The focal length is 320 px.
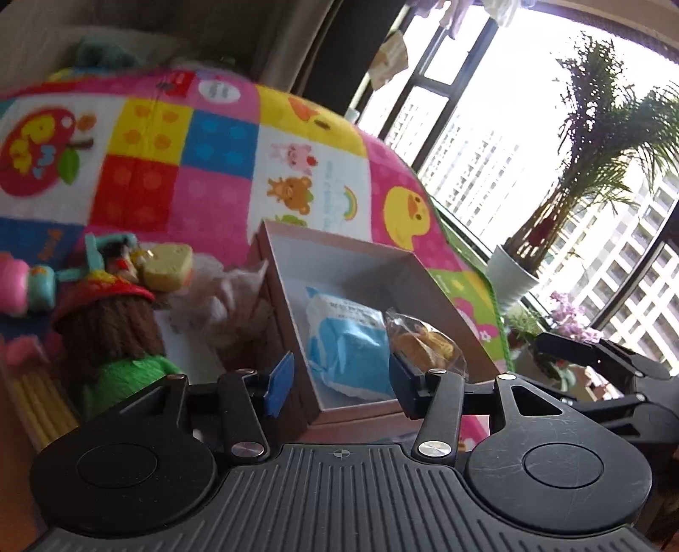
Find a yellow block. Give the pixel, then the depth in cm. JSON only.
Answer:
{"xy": [168, 265], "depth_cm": 24.3}

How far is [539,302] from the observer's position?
1701mm

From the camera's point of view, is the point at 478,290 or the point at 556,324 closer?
the point at 478,290

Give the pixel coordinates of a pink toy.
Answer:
(21, 289)

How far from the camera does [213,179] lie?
36.3 cm

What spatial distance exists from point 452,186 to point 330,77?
1.869 meters

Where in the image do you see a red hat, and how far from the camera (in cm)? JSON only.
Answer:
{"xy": [106, 288], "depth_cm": 15.0}

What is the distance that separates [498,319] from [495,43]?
2.761 metres

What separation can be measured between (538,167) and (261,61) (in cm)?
200.7

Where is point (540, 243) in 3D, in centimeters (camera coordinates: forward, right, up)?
(140.1, 102.9, 19.1)

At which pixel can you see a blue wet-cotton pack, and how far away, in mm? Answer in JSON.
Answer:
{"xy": [343, 352], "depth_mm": 235}

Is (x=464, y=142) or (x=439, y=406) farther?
(x=464, y=142)

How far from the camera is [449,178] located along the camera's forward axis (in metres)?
2.480

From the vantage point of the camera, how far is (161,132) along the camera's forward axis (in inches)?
12.84

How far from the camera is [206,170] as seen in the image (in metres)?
0.358

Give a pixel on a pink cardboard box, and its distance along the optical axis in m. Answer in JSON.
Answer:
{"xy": [339, 251], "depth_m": 0.341}

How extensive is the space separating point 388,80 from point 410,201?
114.5 centimetres

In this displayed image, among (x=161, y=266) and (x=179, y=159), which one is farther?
(x=179, y=159)

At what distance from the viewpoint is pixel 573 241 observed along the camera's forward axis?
1670mm

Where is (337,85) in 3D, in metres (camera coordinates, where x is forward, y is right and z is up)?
(0.911, -0.013, 0.649)

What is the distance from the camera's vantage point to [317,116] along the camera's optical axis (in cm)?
50.6

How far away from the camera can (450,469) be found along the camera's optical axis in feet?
0.175
